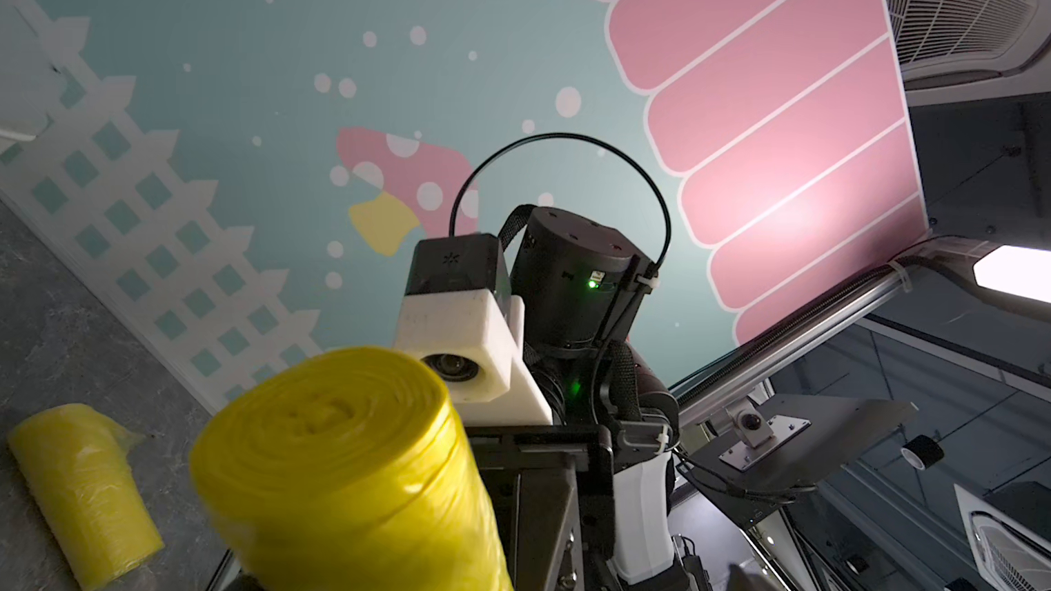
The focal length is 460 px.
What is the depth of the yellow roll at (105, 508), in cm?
32.3
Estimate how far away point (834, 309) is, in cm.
63.2
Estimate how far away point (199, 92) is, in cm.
50.1
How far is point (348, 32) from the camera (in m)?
0.496
